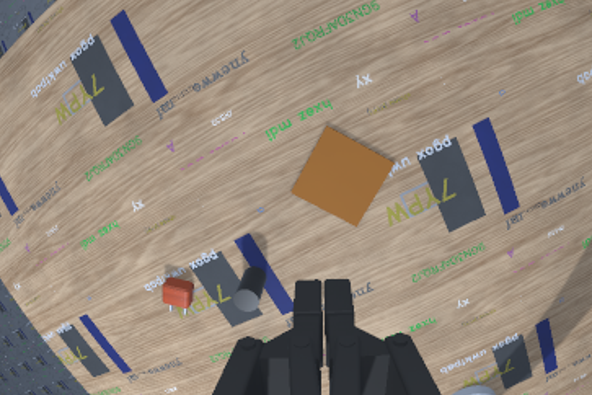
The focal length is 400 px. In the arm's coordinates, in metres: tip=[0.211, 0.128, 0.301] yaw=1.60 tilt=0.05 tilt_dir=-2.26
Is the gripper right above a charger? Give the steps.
Charger: at (178, 292)
Going straight down, the gripper lands at: (330, 156)
Gap right in the picture ≈ -0.182 m
Gap up in the picture ≈ -0.153 m
Picture right, in the arm's axes = (cos(yaw), sin(yaw)) = (cos(1.60), sin(1.60)) = (-0.029, 1.000)
Picture up, in the arm's axes = (-sin(yaw), cos(yaw)) = (-1.000, -0.029)
Move = gap right × picture right + gap up × picture up = -0.182 × (-0.029, 1.000) + (-0.153) × (-1.000, -0.029) = (0.158, -0.178) m
Goal = tip + move = (0.211, 0.128) + (0.158, -0.178) = (0.369, -0.050) m
Length of the move = √(0.158² + (-0.178)²) = 0.238 m
Lined up (within 0.02 m)? 0.238 ≥ 0.02, so no
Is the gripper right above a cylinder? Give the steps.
Cylinder: at (250, 289)
Going straight down, the gripper lands at: (330, 156)
Gap right in the picture ≈ -0.086 m
Gap up in the picture ≈ -0.130 m
Picture right, in the arm's axes = (cos(yaw), sin(yaw)) = (cos(1.60), sin(1.60)) = (-0.029, 1.000)
Picture up, in the arm's axes = (-sin(yaw), cos(yaw)) = (-1.000, -0.029)
Move = gap right × picture right + gap up × picture up = -0.086 × (-0.029, 1.000) + (-0.130) × (-1.000, -0.029) = (0.132, -0.082) m
Goal = tip + move = (0.211, 0.128) + (0.132, -0.082) = (0.343, 0.046) m
Length of the move = √(0.132² + (-0.082)²) = 0.155 m
Lined up (within 0.02 m)? 0.155 ≥ 0.02, so no
